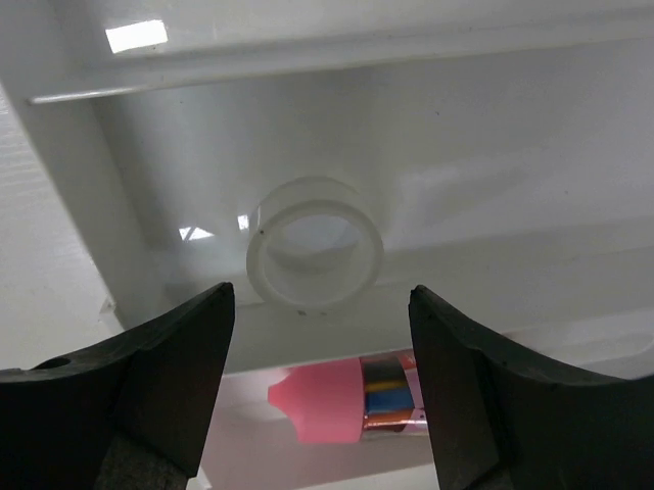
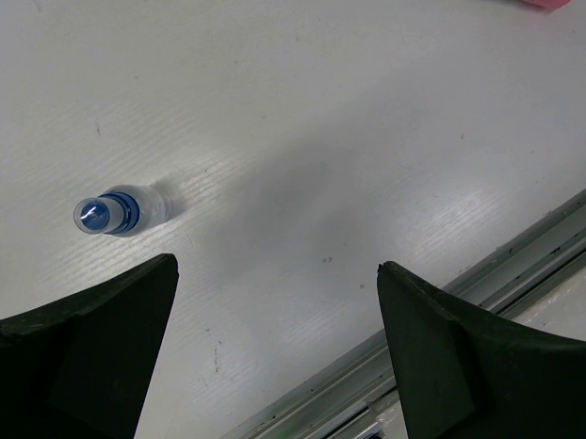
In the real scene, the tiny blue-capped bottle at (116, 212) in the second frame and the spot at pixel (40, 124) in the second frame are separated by 15.8 cm, point to point.
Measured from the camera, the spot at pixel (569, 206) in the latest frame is 35.8 cm away.
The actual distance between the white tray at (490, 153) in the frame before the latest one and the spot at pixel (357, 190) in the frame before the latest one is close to 5.3 cm.
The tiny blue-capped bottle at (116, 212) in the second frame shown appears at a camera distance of 17.9 cm.
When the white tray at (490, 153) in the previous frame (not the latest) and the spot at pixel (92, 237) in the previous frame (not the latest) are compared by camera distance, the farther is the white tray at (490, 153) in the previous frame (not the latest).
